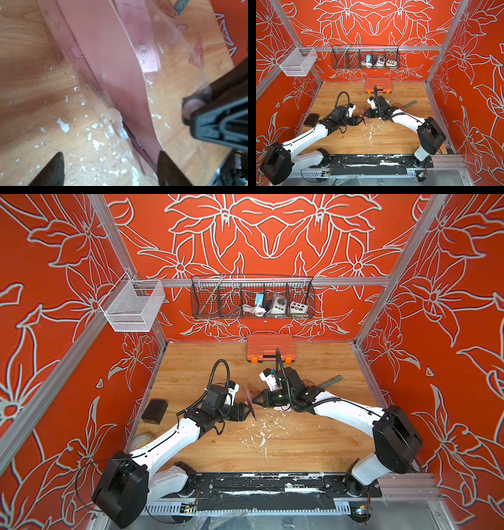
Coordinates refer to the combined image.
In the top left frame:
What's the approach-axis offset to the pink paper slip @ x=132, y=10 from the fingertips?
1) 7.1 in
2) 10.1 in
2) 10.1 in
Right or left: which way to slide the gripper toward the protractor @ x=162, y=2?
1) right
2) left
1) right
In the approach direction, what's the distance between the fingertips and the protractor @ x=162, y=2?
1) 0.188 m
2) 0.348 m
2) 0.348 m
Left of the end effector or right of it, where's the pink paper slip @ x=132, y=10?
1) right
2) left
1) right
